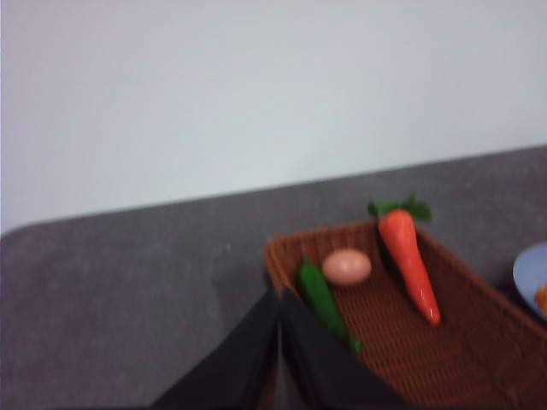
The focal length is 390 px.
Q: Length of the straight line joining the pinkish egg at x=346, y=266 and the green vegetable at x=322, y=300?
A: A string stretched from the pinkish egg at x=346, y=266 to the green vegetable at x=322, y=300 would measure 0.063 m.
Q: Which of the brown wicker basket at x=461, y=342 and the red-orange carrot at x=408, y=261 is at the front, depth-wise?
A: Out of the brown wicker basket at x=461, y=342 and the red-orange carrot at x=408, y=261, closest to the camera is the brown wicker basket.
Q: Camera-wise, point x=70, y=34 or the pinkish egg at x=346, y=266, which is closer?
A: From the camera's viewpoint, the closer of point x=70, y=34 and the pinkish egg at x=346, y=266 is the pinkish egg at x=346, y=266.
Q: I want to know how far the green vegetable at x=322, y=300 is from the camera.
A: The distance from the camera to the green vegetable at x=322, y=300 is 0.410 m.
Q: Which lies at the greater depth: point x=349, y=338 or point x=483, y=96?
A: Of point x=349, y=338 and point x=483, y=96, the more remote from the camera is point x=483, y=96.
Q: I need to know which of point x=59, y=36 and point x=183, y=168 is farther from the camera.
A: Of point x=59, y=36 and point x=183, y=168, the one farther from the camera is point x=183, y=168.
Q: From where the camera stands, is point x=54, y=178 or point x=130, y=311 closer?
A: Of point x=54, y=178 and point x=130, y=311, the lower depth value goes to point x=130, y=311.
